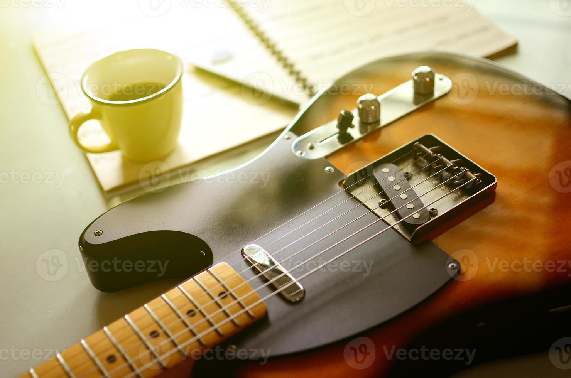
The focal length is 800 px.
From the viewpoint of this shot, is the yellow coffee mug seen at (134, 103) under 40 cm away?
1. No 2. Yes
1
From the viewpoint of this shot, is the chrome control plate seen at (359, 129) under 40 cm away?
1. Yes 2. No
2
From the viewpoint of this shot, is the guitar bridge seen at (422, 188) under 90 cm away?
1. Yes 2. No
1
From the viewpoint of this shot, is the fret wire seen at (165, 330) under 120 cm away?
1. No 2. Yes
2
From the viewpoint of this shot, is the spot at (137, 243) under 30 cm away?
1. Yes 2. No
2
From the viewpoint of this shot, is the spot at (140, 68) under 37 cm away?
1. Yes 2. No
2
